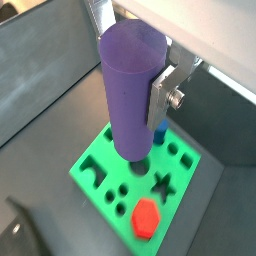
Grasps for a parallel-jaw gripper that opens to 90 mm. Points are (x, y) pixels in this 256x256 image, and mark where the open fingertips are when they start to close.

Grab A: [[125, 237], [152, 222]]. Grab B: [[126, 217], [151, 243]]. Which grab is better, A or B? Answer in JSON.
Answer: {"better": "B", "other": "finger_hits_object"}

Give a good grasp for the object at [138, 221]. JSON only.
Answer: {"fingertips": [[130, 205], [159, 235]]}

